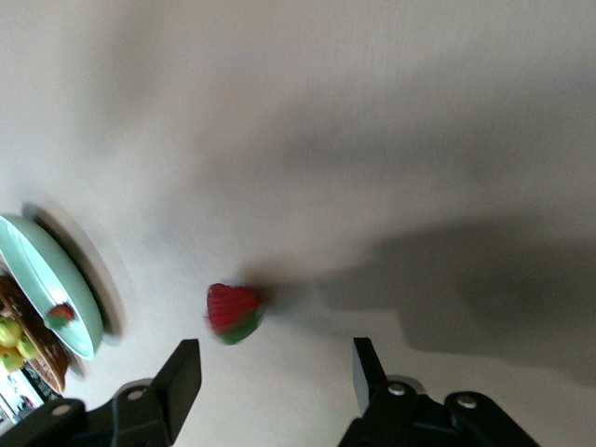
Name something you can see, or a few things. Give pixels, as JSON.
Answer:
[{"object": "mint-green plate", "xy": [47, 279]}]

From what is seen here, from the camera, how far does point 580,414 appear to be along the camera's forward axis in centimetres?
13.0

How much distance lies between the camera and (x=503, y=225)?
117 millimetres

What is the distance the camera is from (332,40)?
0.124m

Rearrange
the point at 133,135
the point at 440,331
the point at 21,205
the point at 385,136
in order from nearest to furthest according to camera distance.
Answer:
the point at 385,136
the point at 440,331
the point at 133,135
the point at 21,205

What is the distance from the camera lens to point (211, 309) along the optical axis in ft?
0.661

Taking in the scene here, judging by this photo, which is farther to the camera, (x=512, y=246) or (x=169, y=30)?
(x=169, y=30)

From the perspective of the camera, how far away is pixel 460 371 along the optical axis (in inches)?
5.99

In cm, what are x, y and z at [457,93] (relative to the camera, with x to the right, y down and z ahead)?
(4.8, -4.0, 10.9)

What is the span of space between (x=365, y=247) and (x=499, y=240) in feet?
0.170

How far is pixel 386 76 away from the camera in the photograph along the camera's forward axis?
0.389 ft

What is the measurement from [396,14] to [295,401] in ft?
0.751

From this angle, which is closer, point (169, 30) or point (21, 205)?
point (169, 30)

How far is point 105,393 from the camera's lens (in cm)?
60.0

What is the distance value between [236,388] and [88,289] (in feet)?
0.734

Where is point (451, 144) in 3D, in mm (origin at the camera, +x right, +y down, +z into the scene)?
(49, -26, 116)

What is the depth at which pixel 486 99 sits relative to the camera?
10.5 cm

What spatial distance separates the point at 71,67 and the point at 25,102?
0.326 feet
